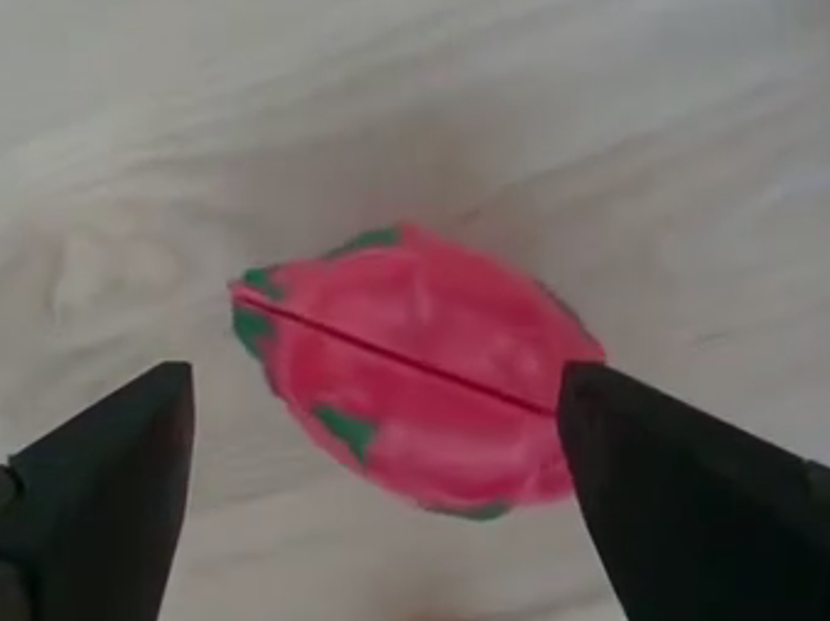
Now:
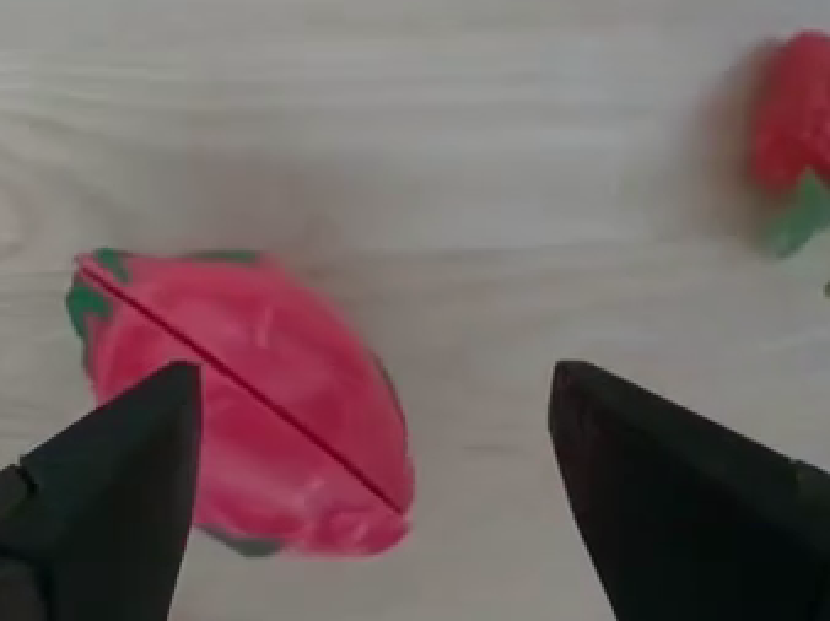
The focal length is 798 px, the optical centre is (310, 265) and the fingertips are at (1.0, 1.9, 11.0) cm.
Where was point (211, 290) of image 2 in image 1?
[361, 280]
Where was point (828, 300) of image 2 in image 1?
out of view
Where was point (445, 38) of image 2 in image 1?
out of view
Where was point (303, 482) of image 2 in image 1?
[514, 440]
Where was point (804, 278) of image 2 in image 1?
out of view
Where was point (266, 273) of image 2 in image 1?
[410, 243]
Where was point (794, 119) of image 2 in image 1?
out of view
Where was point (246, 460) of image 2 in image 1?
[446, 434]
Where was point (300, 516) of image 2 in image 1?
[522, 471]
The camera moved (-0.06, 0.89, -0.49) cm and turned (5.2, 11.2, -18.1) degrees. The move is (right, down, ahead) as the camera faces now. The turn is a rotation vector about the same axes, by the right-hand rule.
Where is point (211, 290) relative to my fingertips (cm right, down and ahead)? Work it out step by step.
Same point in image 1: (361, 280)
Lens distortion: small
With the camera's turn undone = (361, 280) rotated by (-5.2, -11.2, 18.1) degrees = (188, 343)
Shift in y = 343 - 290 = 53 px
Pixels from centre = 343 - 265 = 78 px
Depth = (focal length · move down - pixels from centre · move ahead) / shift = (798 · 0.89 - 78 · (-0.49)) / 53 = (710.22 - (-38.22)) / 53 = 748.44 / 53 = 14.1 cm
Right of the camera = (x - centre x) · depth / focal length = (211 - 310) · 14.1 / 798 = -1.7 cm
Down from the camera = (y - centre y) · depth / focal length = (290 - 265) · 14.1 / 798 = 0.4 cm
Offset = (right, down, depth) - fingertips = (-1.7, 0.4, 14.1) - (1.0, 1.9, 11.0) = (-2.7, -1.5, 3.1) cm
Would the fingertips close on that exact spot? no
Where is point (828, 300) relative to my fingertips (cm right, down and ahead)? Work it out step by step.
Same point in image 1: out of view, so can't triangulate
Depth ≈ 18.6 cm
Right of the camera = (x - centre x) · depth / focal length = (828 - 310) · 18.6 / 798 = 12.1 cm
Down from the camera = (y - centre y) · depth / focal length = (300 - 265) · 18.6 / 798 = 0.8 cm
Offset = (right, down, depth) - fingertips = (12.1, 0.8, 18.6) - (1.0, 1.9, 11.0) = (11.1, -1.1, 7.6) cm
Would the fingertips close on that exact spot? no
